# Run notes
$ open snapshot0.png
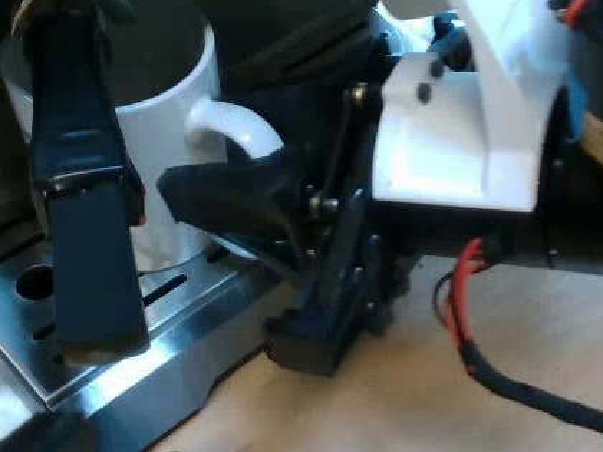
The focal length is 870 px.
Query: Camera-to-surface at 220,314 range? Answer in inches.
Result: 14.7
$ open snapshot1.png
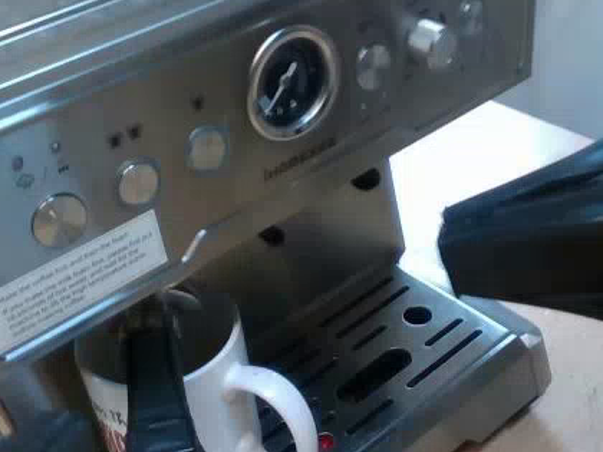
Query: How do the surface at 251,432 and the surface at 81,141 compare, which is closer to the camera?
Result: surface at 81,141
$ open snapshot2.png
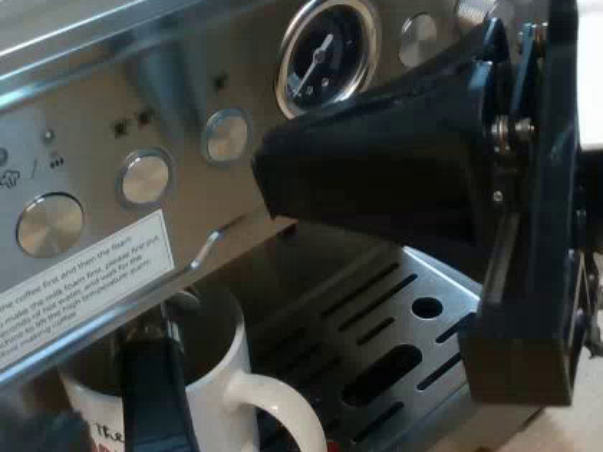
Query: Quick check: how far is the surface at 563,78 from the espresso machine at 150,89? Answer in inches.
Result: 4.3
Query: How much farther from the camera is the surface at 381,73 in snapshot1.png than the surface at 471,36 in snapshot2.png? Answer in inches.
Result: 5.3
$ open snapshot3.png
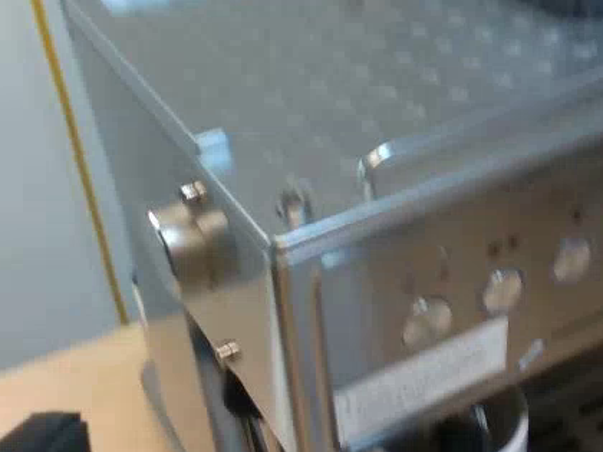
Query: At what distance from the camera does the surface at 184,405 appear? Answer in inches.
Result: 18.7
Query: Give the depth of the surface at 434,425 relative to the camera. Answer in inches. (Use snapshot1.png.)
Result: 19.1
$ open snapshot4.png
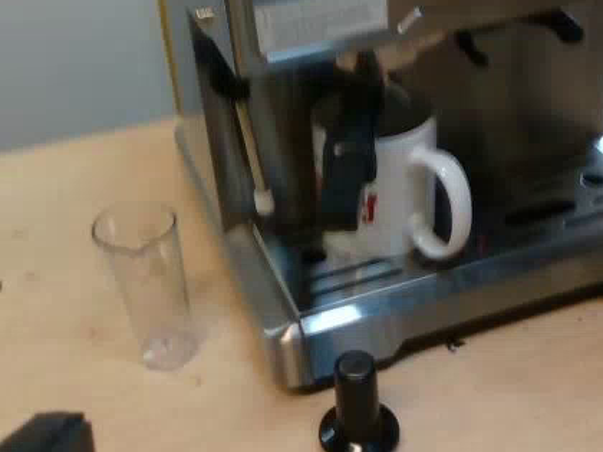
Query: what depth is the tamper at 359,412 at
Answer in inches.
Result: 19.6
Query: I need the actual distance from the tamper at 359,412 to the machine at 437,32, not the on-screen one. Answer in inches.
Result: 8.5
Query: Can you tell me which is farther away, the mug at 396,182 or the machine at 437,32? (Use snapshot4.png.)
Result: mug
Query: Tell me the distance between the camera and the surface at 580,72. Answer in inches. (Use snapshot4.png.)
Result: 25.7
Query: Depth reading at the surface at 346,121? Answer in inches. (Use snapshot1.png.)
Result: 14.3
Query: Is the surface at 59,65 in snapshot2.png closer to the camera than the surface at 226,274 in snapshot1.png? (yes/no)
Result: yes
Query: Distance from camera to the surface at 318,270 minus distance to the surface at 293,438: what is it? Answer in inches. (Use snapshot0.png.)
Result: -5.1
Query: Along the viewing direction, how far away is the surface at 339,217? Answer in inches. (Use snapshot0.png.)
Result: 10.4
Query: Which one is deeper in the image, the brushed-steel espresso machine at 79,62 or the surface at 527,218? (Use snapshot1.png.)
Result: brushed-steel espresso machine at 79,62
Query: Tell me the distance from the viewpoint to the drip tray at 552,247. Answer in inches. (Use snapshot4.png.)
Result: 22.8
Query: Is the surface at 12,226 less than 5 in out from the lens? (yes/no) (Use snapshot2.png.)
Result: no
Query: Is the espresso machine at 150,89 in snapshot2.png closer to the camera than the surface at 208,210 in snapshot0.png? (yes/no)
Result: yes
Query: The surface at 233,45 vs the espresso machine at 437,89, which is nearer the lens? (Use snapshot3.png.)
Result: espresso machine at 437,89
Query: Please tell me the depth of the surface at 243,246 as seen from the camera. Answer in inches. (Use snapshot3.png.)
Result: 10.4
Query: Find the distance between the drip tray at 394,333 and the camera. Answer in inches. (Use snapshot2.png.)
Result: 19.4
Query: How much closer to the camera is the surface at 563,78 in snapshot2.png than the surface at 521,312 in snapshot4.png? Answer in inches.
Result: 16.6
